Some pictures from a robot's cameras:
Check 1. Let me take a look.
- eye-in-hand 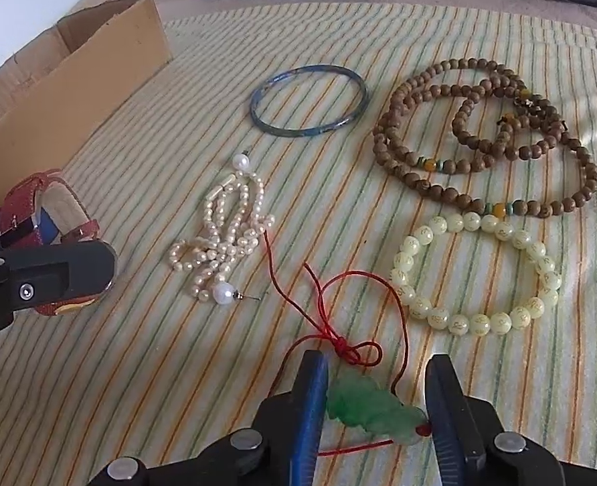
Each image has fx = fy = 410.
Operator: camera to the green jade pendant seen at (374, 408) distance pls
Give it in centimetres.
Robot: 11.5 cm
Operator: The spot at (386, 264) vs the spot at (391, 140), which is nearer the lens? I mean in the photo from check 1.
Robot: The spot at (386, 264)
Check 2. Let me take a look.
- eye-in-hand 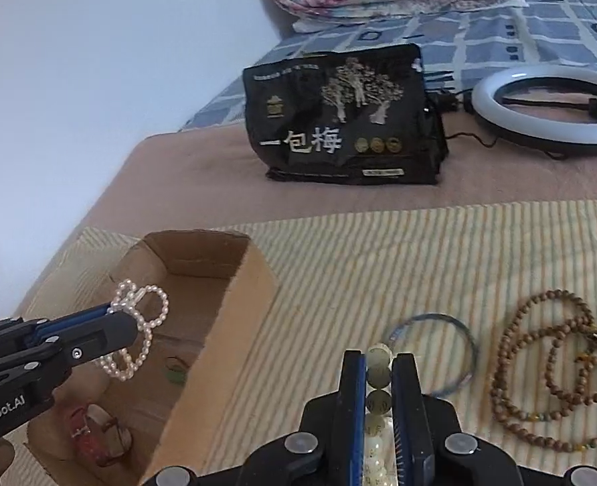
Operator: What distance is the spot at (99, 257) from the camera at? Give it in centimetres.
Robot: 56.9 cm
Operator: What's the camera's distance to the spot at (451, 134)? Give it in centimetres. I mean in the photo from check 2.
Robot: 48.9 cm
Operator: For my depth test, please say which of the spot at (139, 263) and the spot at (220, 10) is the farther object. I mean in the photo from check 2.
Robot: The spot at (220, 10)
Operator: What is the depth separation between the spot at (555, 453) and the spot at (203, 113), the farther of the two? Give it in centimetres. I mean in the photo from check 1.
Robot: 15.2 cm
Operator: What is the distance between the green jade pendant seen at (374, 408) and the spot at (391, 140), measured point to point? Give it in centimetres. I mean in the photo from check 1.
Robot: 12.9 cm
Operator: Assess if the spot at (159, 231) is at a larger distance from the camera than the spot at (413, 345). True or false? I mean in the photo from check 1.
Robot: True
